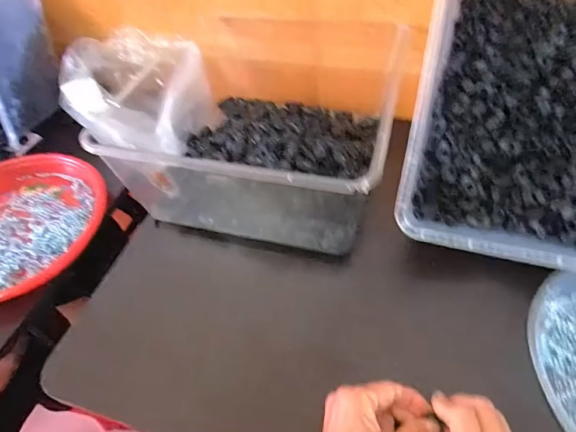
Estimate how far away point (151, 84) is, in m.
0.556
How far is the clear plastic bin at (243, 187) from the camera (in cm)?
52.8
